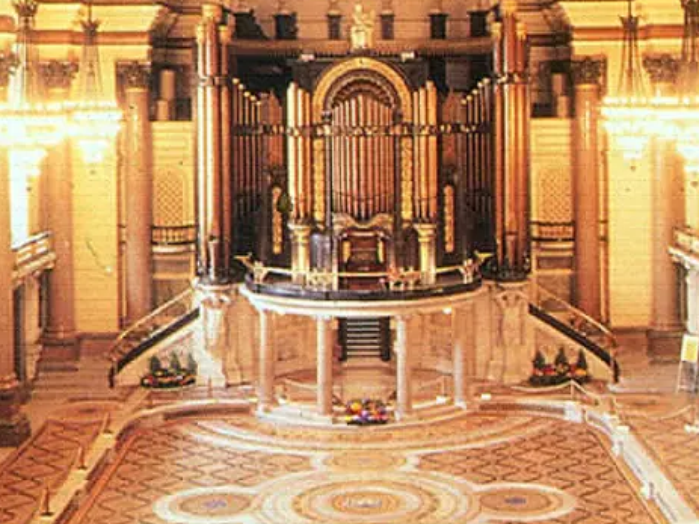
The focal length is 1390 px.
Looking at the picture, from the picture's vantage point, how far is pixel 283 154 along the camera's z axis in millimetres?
33832

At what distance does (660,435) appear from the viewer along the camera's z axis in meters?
27.3

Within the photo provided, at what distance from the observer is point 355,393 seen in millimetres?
32099

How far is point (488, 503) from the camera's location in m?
23.7

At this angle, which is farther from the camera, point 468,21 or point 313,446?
point 468,21

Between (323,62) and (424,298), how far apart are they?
21.5ft

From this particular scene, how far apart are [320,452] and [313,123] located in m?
8.80

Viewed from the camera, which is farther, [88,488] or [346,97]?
[346,97]

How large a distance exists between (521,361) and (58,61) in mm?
13095

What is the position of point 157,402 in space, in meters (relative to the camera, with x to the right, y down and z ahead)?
(-4.32, 3.16, 31.08)

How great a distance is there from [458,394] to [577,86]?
9486 millimetres

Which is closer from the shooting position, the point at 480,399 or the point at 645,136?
the point at 645,136

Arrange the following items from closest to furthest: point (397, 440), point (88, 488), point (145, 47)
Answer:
point (88, 488) < point (397, 440) < point (145, 47)

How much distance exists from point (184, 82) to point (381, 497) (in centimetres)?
1657

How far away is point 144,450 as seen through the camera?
27.9 meters

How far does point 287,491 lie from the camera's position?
24610 millimetres

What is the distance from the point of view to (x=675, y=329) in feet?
114

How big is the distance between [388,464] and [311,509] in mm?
3609

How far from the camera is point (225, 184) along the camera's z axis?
3319cm

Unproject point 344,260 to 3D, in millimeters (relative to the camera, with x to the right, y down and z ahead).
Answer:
(-109, -34, 32827)

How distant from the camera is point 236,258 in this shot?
33718mm

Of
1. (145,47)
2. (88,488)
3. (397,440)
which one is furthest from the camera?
(145,47)

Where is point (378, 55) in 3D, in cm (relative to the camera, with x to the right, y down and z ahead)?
(68, -489, 3293)
